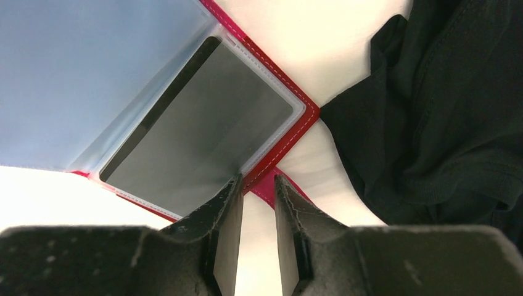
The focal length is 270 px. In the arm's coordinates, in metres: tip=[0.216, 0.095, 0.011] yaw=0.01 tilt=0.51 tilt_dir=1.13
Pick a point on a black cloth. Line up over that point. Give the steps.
Black cloth: pixel (424, 123)
Where the gripper would land: (255, 174)
Gap right in the picture ≈ 0.087 m
Gap up in the picture ≈ 0.031 m
Picture right, in the arm's axes = (cos(yaw), sin(yaw)) = (cos(0.01), sin(0.01)) = (1.000, 0.010)
Picture up, in the arm's axes = (-sin(yaw), cos(yaw)) = (-0.010, 1.000)
Move = gap right * picture right + gap up * picture up = 0.087 * (1.000, 0.010) + 0.031 * (-0.010, 1.000) = (0.087, 0.032) m
New position = tip + move = (0.216, 0.095) + (0.087, 0.032) = (0.303, 0.127) m
Distance to move = sqrt(0.087^2 + 0.032^2) = 0.093 m
Lined up already (within 0.02 m)? 0.093 >= 0.02, so no
